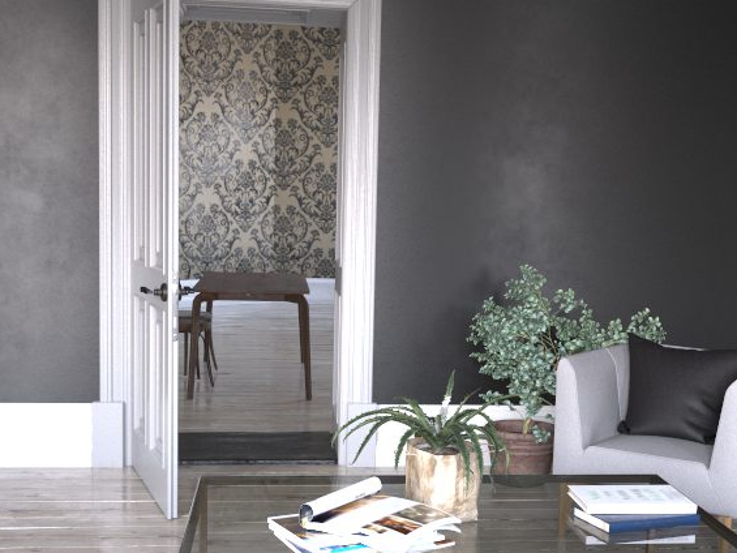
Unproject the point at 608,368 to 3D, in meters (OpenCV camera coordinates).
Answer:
(1.02, 0.39, 4.84)

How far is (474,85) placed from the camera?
6039mm

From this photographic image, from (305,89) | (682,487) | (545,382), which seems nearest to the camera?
(682,487)

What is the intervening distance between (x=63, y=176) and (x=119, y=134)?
13.7 inches

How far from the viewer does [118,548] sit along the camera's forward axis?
4635 millimetres

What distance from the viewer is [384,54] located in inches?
236

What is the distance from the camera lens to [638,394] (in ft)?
15.7

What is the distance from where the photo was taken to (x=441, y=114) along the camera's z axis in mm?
6035

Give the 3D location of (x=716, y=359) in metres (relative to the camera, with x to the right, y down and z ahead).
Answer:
(1.44, 0.34, 4.69)

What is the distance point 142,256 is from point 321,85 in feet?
31.2

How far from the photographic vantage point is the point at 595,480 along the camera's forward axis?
355 cm

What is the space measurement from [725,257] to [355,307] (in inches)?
80.2

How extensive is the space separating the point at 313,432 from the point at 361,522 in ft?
13.6

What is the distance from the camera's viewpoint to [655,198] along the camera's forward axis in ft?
20.2

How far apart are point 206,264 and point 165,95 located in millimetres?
9537

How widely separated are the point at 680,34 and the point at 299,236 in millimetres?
9350

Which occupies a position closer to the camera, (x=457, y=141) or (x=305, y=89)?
(x=457, y=141)

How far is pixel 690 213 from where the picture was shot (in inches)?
243

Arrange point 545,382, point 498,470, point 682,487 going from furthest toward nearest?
point 498,470 → point 545,382 → point 682,487

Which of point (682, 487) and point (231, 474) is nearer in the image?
point (682, 487)

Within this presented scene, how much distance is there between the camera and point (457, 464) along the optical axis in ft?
9.90

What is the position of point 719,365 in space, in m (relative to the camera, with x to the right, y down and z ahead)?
(1.45, 0.37, 4.67)

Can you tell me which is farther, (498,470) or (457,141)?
(457,141)
